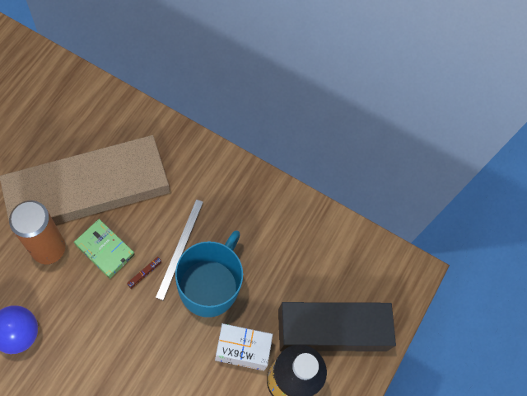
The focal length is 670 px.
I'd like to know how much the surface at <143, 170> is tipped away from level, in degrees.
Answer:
0°
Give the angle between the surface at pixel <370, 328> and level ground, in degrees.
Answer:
0°
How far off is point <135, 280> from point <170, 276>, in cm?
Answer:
5.1 centimeters
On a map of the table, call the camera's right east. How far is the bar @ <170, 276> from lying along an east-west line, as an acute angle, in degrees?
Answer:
71°
